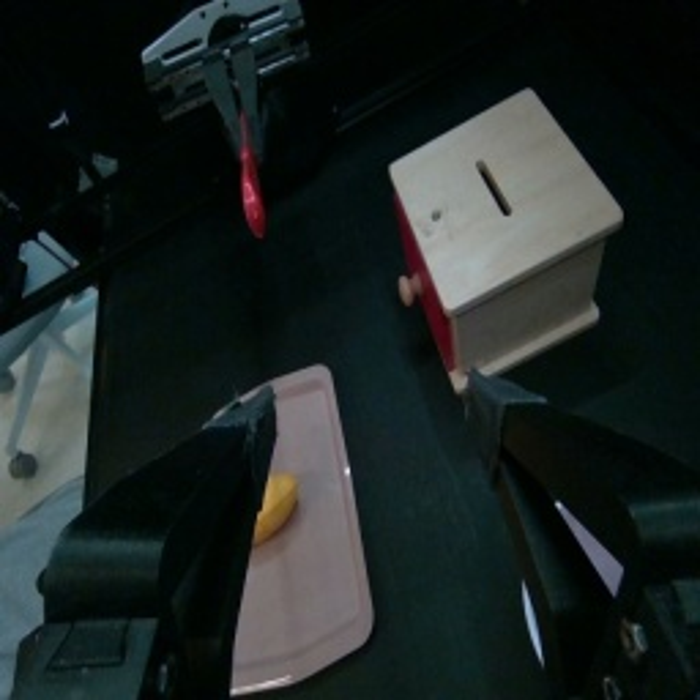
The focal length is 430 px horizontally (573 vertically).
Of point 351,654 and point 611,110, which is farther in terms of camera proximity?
point 611,110

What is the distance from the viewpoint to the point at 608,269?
449 millimetres

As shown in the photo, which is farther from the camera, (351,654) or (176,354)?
(176,354)

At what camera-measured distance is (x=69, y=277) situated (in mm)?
657

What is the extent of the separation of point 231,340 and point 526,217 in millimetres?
362

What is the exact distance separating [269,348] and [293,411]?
78mm

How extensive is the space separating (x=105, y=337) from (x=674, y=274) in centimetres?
70.5

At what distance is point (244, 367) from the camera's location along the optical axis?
0.52 metres

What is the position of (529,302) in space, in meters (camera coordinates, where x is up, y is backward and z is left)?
(0.031, -0.382, -0.158)

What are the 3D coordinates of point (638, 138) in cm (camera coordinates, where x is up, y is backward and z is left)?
(18.9, -51.1, -34.4)

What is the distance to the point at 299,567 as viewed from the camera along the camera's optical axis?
408 millimetres

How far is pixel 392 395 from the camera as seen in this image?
45.7cm

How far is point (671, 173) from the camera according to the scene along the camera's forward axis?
1.569ft

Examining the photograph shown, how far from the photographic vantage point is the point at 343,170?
0.63 m

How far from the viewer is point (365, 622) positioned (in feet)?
1.22

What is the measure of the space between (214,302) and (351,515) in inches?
11.99

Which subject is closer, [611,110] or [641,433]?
[641,433]

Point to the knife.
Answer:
(252,170)
